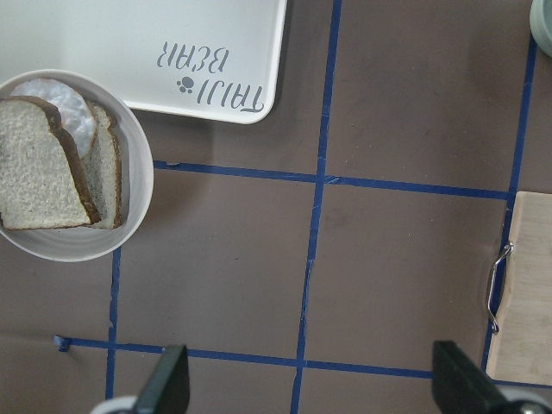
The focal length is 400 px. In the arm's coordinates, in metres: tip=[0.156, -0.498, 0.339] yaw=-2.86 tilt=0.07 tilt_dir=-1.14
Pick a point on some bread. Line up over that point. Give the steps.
Bread: at (45, 194)
Where the gripper would land: (291, 242)
Gap right in the picture ≈ -0.240 m
Gap up in the picture ≈ 0.066 m
Picture right, in the arm's axes = (cos(yaw), sin(yaw)) = (cos(-2.86), sin(-2.86)) = (-0.961, -0.278)
Picture up, in the arm's axes = (-sin(yaw), cos(yaw)) = (0.278, -0.961)
Move = gap right × picture right + gap up × picture up = -0.240 × (-0.961, -0.278) + 0.066 × (0.278, -0.961) = (0.249, 0.003) m
Target = tip + move = (0.156, -0.498) + (0.249, 0.003) = (0.405, -0.495) m
Distance to move = √(0.249² + 0.003²) = 0.249 m
Lined up before the move (within 0.02 m)? 0.249 ≥ 0.02, so no
